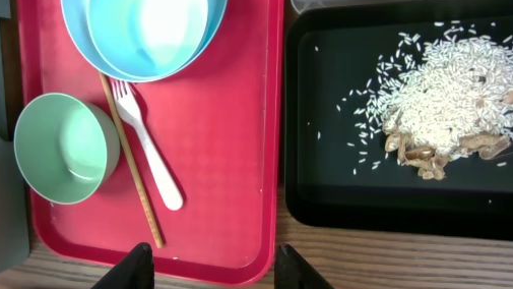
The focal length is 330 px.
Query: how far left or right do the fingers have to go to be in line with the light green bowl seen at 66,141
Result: Close to 0.177 metres to the left.
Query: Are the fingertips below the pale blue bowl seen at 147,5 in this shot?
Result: Yes.
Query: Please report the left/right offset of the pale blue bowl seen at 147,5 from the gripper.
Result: Maybe 0.070 metres to the left.
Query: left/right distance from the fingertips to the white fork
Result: Maybe 0.093 metres to the left.
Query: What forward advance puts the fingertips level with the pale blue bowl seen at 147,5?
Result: Around 0.294 metres forward.
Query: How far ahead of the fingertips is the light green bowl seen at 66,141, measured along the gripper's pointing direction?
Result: 0.282 metres forward.
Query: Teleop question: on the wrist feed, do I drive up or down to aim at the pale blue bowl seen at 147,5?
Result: Go up.
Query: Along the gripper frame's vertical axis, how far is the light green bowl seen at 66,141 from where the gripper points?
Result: It's 0.097 metres down in the gripper's frame.
